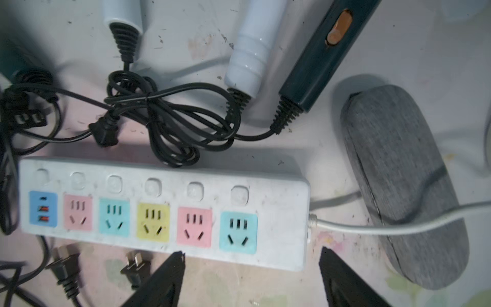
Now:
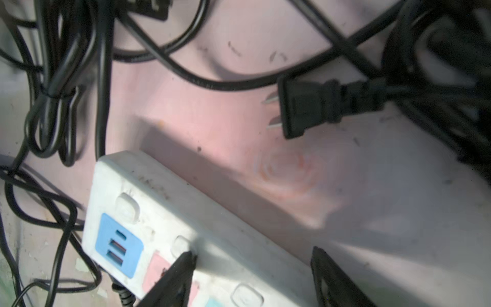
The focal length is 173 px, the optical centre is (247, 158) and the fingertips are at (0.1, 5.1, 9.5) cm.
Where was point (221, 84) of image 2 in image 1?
[77, 137]
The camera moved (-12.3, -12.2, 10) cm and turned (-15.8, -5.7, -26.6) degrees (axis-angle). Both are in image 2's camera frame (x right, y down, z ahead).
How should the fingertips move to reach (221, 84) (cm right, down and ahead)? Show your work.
Match in image 1: (77, 137)
Lens distortion: small
With the camera's turn undone = (77, 137) rotated by (15.8, 5.7, 26.6) degrees = (126, 15)
Parallax in x = 126 - 221 = -95 px
Pixels from centre = 126 - 247 = -121 px
Depth = (focal length * move right - pixels from centre * move ahead) / parallax = (173 * (-12.3) - (-121) * 10) / (-95) = (-2127.9 - (-1210)) / (-95) = -917.9 / (-95) = 9.7 cm
Right of the camera ≈ -1.5 cm
Down from the camera ≈ -3.9 cm
Offset = (right, down, depth) - fingertips = (-1.5, -3.9, 9.7) - (0.1, 5.1, 9.5) = (-1.6, -9.0, 0.2) cm
If I closed now, would that point be between the fingertips? no
